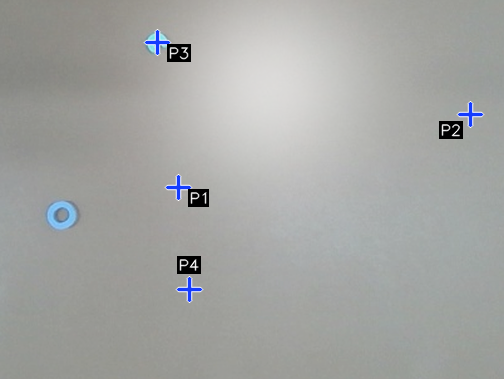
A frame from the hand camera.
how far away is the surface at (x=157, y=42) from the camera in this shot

Around 57.8 cm.

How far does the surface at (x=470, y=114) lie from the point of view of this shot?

Around 62.8 cm.

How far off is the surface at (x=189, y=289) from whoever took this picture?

Around 58.0 cm.

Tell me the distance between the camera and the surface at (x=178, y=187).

Around 58.0 cm.

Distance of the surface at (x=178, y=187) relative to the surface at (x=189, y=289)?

Around 12.0 cm.

